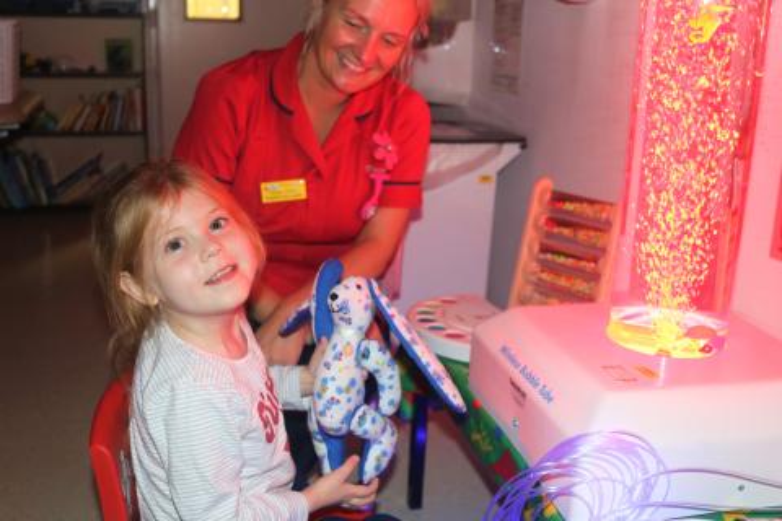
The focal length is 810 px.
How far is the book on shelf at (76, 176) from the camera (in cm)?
446.1
